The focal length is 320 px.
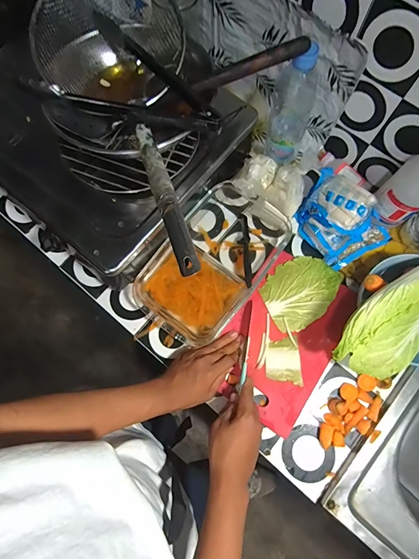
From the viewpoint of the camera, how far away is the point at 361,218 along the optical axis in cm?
52.4

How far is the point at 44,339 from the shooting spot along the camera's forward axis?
1402mm

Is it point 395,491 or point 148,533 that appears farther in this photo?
point 395,491

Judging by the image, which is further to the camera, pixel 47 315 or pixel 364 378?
pixel 47 315

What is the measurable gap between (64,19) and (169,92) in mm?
195

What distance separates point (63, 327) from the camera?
4.621 feet

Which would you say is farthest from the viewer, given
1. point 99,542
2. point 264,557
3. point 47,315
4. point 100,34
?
point 47,315

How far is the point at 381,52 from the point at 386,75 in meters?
0.03

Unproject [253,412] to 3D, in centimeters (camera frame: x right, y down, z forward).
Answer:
(6.4, 19.4, 46.0)

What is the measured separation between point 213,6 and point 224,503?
763 mm

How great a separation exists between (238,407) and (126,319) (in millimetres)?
254

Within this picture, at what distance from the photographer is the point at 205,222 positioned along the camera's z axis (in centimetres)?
61.8

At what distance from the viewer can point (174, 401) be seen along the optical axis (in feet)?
1.59

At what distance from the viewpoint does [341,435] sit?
1.685 ft

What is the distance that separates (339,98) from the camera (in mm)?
524

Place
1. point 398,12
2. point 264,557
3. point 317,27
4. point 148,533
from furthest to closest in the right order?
point 264,557
point 317,27
point 398,12
point 148,533

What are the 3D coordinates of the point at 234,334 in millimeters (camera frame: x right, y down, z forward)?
(43, 97, 558)

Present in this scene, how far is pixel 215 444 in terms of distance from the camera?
432 mm

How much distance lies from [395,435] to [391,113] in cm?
51.5

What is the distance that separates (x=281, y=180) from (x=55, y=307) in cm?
123.4

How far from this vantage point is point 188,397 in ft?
1.61

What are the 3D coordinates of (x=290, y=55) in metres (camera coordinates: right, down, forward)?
(0.106, -0.292, 0.411)

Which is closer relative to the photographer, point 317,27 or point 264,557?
point 317,27
